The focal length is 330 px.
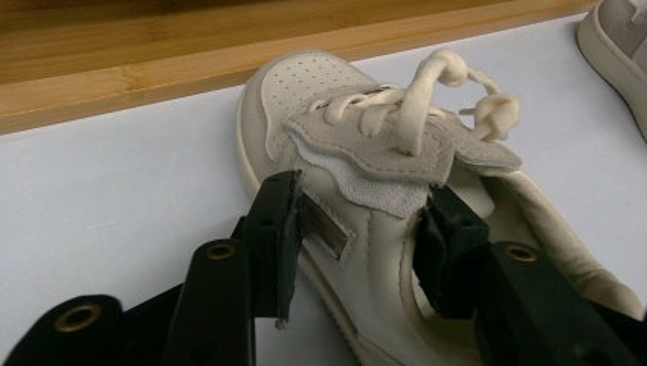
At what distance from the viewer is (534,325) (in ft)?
0.165

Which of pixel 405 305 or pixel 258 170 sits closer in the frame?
pixel 405 305

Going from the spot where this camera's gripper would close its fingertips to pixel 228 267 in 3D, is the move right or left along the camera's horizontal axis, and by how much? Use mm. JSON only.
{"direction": "left", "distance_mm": 28}

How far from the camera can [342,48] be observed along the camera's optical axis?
20.1cm

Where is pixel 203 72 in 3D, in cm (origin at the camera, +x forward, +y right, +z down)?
(17.1, -6.2, -5.7)

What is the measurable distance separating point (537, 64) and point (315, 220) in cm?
23.9

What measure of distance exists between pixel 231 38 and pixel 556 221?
18.6cm

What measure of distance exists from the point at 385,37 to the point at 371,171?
0.549 ft

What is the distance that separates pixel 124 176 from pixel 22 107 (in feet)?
0.178

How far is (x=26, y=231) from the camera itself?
12.5cm

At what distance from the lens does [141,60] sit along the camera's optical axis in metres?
0.175

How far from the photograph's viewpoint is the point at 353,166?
0.267 ft

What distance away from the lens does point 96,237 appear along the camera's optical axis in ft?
0.418

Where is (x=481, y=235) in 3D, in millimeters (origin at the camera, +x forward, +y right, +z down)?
(70, 34, 11)

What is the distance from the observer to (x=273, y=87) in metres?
0.122

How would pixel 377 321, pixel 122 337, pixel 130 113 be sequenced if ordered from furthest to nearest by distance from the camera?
pixel 130 113
pixel 377 321
pixel 122 337

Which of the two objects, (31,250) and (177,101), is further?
(177,101)

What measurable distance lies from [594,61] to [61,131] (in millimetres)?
343

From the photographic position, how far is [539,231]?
3.33 inches

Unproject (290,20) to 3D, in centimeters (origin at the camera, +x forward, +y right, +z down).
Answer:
(21.3, -2.1, -10.5)

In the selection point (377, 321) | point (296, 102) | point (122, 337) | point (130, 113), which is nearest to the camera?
point (122, 337)

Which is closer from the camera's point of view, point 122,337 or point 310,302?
point 122,337

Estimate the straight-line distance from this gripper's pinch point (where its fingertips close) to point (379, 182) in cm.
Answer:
3.4

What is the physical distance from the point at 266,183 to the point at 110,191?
0.290 feet

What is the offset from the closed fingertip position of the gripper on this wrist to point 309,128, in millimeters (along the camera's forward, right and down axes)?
(-21, -14, -17)

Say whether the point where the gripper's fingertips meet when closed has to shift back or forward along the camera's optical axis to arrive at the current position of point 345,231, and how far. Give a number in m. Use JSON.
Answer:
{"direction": "back", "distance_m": 0.029}

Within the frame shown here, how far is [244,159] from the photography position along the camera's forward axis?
0.121 metres
